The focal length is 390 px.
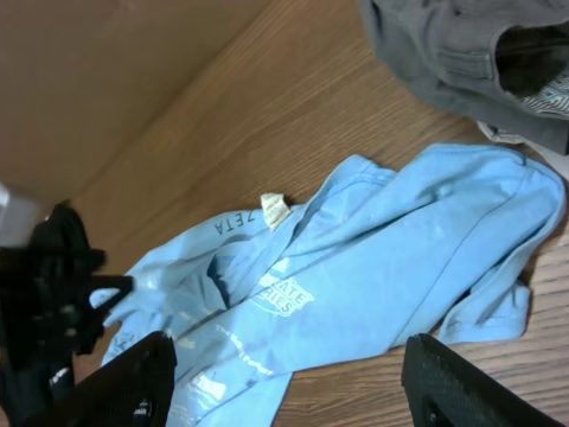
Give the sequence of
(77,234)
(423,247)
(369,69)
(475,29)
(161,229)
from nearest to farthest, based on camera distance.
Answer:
1. (475,29)
2. (423,247)
3. (369,69)
4. (161,229)
5. (77,234)

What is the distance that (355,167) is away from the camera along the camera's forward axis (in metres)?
0.34

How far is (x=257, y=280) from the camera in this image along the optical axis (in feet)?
1.35

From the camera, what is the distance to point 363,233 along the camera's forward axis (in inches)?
13.14

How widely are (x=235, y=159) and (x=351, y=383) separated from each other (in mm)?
280

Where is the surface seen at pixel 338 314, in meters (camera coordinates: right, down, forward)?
(0.047, 0.087, 0.331)

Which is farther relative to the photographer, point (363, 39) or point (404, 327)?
point (363, 39)

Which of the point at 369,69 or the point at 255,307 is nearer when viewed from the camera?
the point at 369,69

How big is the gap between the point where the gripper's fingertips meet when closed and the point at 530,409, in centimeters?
5.2

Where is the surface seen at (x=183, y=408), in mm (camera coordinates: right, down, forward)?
(-118, 228, 449)

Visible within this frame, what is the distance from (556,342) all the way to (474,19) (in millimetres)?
199

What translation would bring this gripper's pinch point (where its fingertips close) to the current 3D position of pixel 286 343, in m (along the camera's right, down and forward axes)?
(0.001, 0.090, 0.273)

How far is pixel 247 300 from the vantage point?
41.5cm

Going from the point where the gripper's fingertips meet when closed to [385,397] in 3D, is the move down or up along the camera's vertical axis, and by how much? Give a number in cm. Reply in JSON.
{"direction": "down", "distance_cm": 11.2}

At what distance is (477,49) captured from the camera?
0.17 m

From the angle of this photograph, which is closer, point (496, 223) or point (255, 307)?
point (496, 223)

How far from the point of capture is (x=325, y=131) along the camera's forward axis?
0.38 m

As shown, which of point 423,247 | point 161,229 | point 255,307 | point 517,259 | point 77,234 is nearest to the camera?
point 517,259

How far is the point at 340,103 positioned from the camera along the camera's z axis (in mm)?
376

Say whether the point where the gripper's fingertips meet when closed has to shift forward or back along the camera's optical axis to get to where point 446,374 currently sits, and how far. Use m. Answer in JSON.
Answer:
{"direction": "back", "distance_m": 0.023}

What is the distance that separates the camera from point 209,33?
0.49m

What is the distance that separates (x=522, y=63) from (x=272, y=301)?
11.36 inches

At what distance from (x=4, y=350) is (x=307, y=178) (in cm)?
28.5

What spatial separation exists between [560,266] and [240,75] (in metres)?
0.40

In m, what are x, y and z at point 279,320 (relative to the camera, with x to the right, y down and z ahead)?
(-0.005, 0.105, 0.379)

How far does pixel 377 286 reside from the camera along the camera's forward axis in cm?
30.4

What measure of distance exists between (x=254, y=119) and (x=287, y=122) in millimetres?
55
